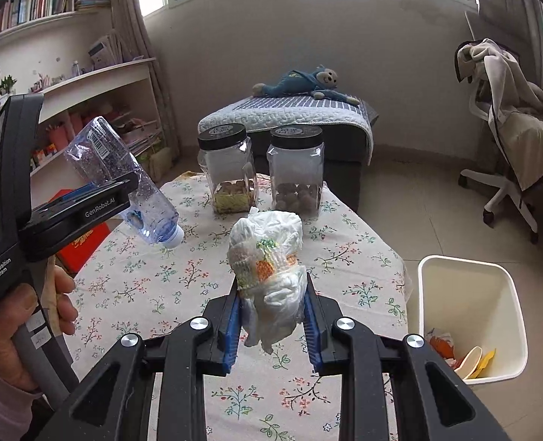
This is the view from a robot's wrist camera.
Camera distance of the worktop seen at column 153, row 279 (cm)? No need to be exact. approx. 35 centimetres
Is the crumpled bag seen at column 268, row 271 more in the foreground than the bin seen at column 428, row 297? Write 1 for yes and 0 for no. 1
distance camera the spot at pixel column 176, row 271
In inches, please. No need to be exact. approx. 14 inches
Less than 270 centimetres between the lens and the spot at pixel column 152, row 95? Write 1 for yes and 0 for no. 1
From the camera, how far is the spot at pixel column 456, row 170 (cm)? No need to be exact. approx. 105 centimetres
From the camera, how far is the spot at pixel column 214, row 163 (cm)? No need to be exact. approx. 40 centimetres
